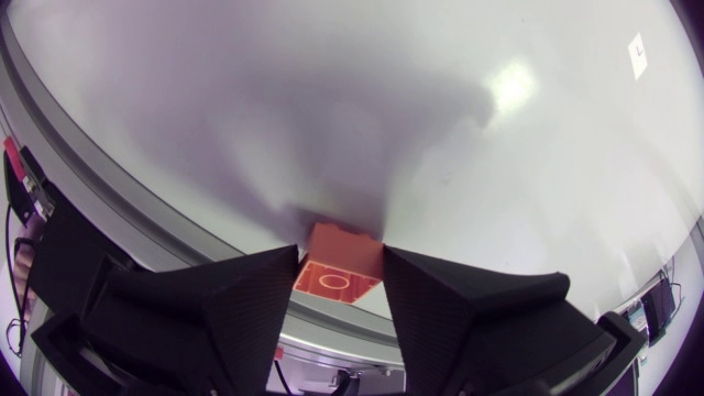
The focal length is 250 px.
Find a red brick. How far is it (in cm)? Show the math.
Pixel: (336, 267)
Opposite edges: (307, 255), (381, 278)
Span in the image = sqrt((381 - 307)^2 + (278 - 255)^2) = 77 px
Actual span: about 3.7 cm
Distance = focal length * actual span / span in the image = 250 * 3.7 / 77 = 12.0 cm
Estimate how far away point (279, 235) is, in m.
0.120
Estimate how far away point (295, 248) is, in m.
0.116
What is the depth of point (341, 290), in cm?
13.6
